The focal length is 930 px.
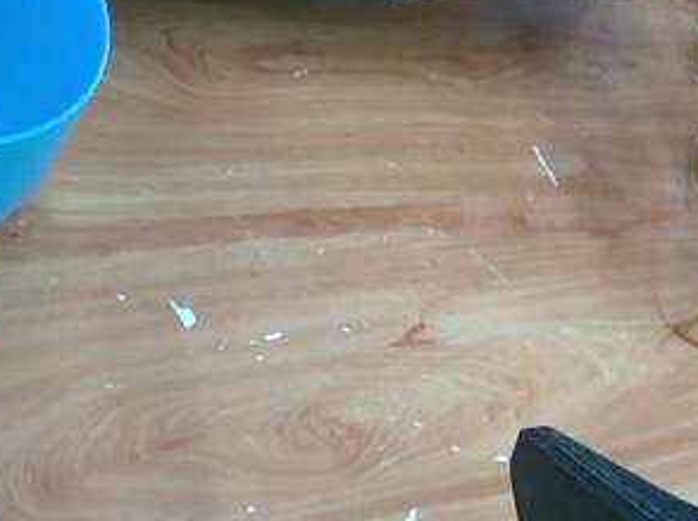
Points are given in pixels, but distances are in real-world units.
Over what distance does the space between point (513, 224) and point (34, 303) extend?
0.878ft

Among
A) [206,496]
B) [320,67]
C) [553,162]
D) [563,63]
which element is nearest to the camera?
[206,496]

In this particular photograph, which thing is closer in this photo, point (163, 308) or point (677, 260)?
point (163, 308)

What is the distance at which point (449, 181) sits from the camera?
509 millimetres

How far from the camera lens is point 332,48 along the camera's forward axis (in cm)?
50.9

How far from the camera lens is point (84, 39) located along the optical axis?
235 mm

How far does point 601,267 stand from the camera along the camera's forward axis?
0.54 metres

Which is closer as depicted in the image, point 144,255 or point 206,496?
point 206,496

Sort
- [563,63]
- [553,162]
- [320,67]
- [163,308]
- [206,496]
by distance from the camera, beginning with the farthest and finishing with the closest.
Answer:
[563,63] > [553,162] > [320,67] > [163,308] > [206,496]

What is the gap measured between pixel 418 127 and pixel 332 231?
0.313 ft

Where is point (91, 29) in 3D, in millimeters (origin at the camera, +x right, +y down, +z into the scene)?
(-65, -58, 233)

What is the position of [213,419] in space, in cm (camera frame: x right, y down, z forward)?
(-5.6, 6.6, 38.0)

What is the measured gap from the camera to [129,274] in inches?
15.35

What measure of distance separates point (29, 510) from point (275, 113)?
23.2cm

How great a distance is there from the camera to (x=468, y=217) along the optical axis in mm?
504

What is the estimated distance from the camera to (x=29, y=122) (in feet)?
0.84

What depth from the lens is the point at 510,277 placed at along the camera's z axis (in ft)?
1.64

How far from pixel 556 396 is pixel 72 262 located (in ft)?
0.82

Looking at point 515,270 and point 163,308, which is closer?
point 163,308

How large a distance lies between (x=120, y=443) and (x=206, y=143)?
0.15m

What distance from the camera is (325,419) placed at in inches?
16.01

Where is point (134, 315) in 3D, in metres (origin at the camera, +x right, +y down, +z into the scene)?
(-0.090, 0.023, 0.383)
